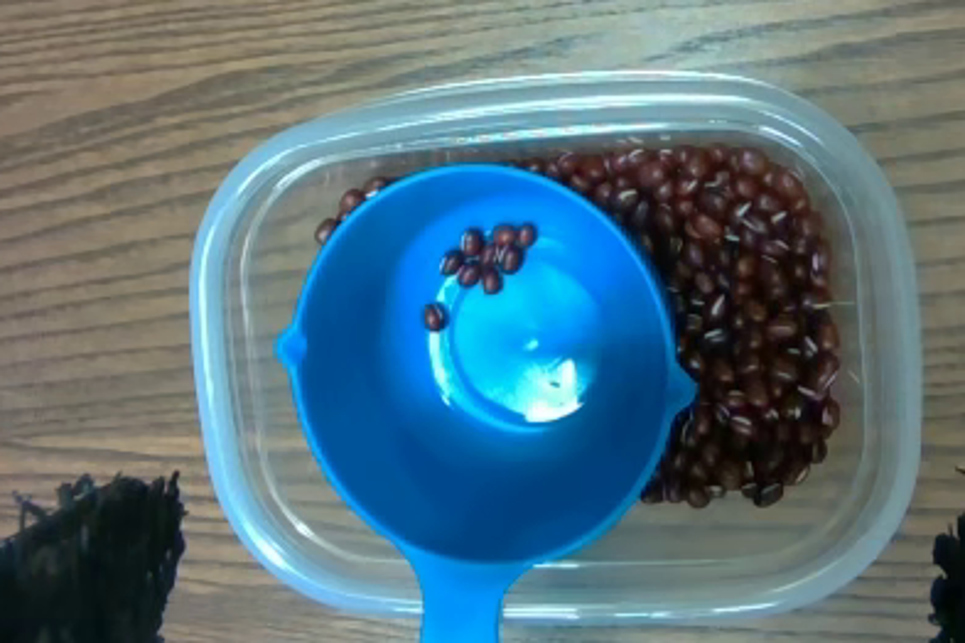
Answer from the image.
Query: What's the fingertip-to-target distance if the target is the bowl at <732, 558>?
Result: Estimated at 0.109 m.
Query: Relative to my fingertips, how far to the side is the blue plastic scoop?
Result: From here, 0.025 m to the left.
Query: Is the gripper going to be short of the blue plastic scoop even after moving 0.05 m in the direction it points? True or false?
Result: True.
